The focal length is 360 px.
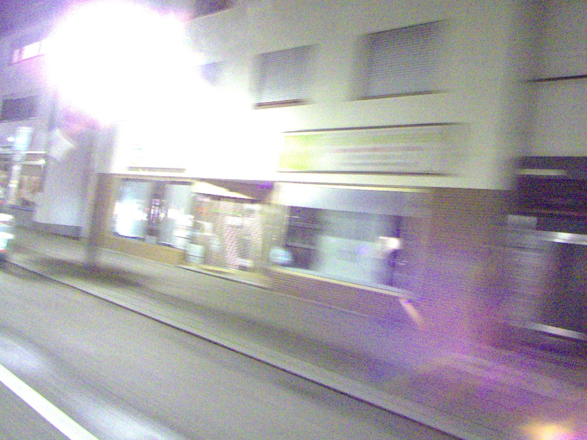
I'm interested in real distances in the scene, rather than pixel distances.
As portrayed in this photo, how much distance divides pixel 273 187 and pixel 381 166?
3149mm

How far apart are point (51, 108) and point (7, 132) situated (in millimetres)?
4144

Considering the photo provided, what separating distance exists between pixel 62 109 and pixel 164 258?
9.55m

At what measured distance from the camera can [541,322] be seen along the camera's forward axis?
726 centimetres

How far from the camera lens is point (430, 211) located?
659 cm

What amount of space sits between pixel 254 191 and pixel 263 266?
6.41 feet

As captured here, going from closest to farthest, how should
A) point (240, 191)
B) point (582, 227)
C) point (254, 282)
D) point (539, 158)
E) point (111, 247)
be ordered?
1. point (539, 158)
2. point (582, 227)
3. point (254, 282)
4. point (240, 191)
5. point (111, 247)

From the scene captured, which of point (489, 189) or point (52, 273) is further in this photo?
point (52, 273)

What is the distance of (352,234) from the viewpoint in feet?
26.8

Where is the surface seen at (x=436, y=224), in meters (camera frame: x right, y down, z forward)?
(2.62, 0.08, 6.48)

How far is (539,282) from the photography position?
736 centimetres

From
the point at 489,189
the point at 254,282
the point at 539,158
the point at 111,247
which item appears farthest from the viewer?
the point at 111,247

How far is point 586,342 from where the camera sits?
678cm

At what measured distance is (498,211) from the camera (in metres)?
5.91

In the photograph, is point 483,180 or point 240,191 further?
point 240,191

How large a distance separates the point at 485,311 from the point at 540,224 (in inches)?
118

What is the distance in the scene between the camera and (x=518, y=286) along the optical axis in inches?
299

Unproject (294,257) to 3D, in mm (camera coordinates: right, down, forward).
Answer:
(29, 1123, 11113)

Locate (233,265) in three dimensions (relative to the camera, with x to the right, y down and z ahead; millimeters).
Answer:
(-1638, 1202, 10049)

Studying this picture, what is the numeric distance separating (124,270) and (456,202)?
24.5ft

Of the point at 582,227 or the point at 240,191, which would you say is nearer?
the point at 582,227

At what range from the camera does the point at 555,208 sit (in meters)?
7.38

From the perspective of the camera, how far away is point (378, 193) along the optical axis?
723cm
